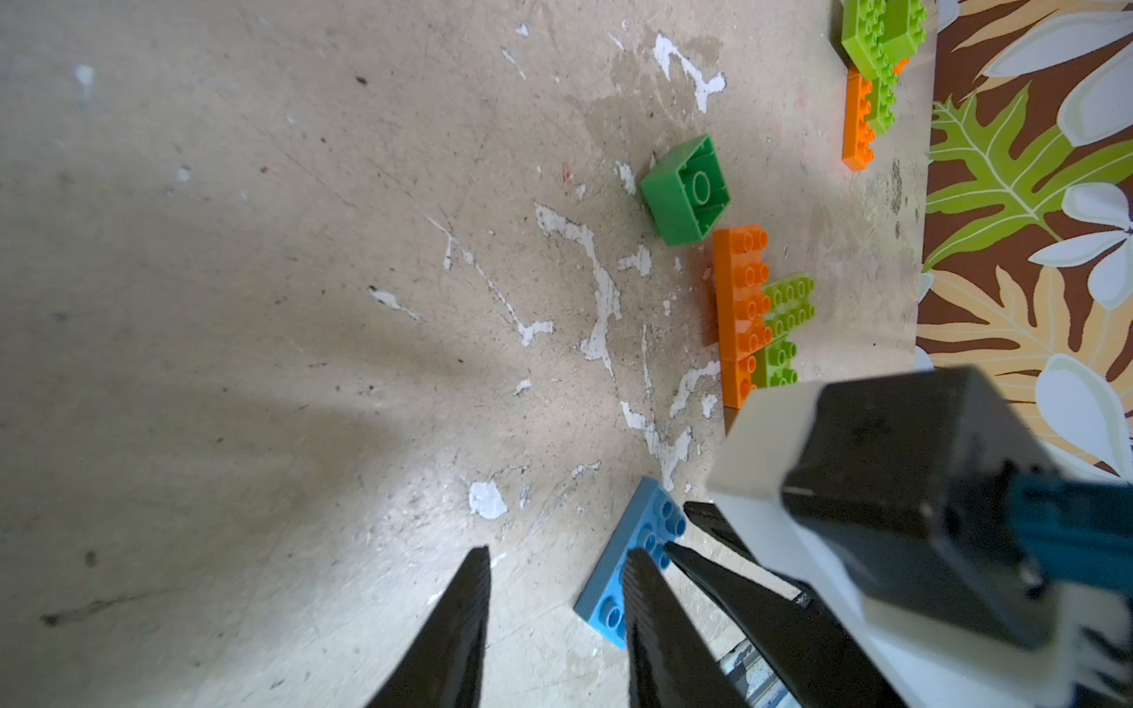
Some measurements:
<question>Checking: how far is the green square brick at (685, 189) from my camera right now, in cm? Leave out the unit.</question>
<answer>17.1</answer>
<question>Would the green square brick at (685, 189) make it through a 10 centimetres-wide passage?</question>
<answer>yes</answer>
